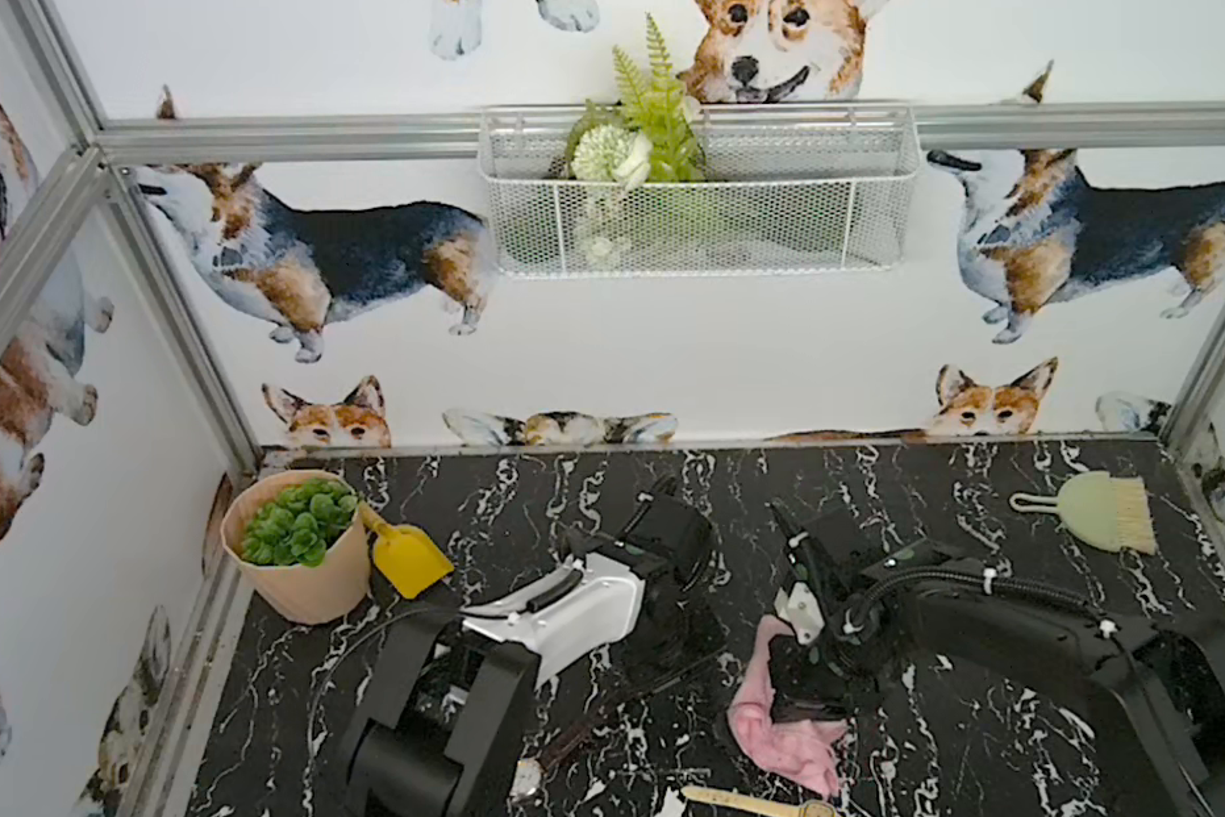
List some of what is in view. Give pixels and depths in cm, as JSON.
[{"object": "yellow toy shovel", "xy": [412, 565], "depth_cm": 111.8}, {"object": "terracotta pot green plant", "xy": [301, 540], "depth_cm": 96.6}]
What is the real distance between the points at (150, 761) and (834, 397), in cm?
87.9
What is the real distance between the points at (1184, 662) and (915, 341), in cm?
67.5
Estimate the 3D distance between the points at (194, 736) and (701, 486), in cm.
62.2
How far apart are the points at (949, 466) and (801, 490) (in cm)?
19.1
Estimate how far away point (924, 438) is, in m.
1.284
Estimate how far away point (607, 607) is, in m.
0.713
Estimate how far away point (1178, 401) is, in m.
1.241
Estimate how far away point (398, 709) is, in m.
0.592
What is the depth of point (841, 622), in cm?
74.8
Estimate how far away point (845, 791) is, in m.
0.949
